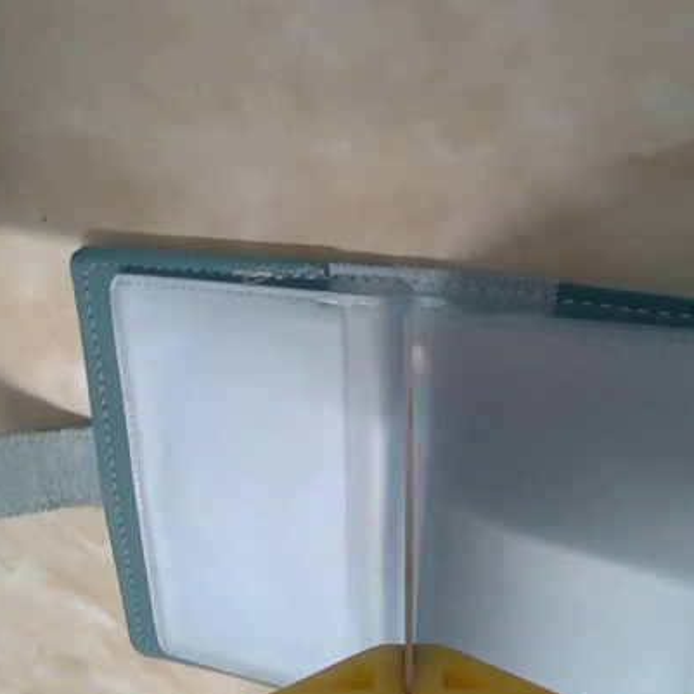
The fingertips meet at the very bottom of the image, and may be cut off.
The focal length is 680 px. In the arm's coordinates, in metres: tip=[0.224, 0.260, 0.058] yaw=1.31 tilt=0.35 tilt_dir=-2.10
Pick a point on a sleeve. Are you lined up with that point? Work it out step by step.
Sleeve: at (599, 468)
Where the gripper would land: (485, 526)
Gap right in the picture ≈ 0.021 m
Gap up in the picture ≈ 0.016 m
Picture right, in the arm's axes = (cos(yaw), sin(yaw)) = (cos(1.31), sin(1.31)) = (0.258, 0.966)
Picture up, in the arm's axes = (-sin(yaw), cos(yaw)) = (-0.966, 0.258)
Move = gap right × picture right + gap up × picture up = 0.021 × (0.258, 0.966) + 0.016 × (-0.966, 0.258) = (-0.010, 0.024) m
Goal = tip + move = (0.224, 0.260) + (-0.010, 0.024) = (0.214, 0.284) m
Distance to move = √((-0.010)² + 0.024²) = 0.026 m
Lined up (within 0.02 m)? 0.026 ≥ 0.02, so no
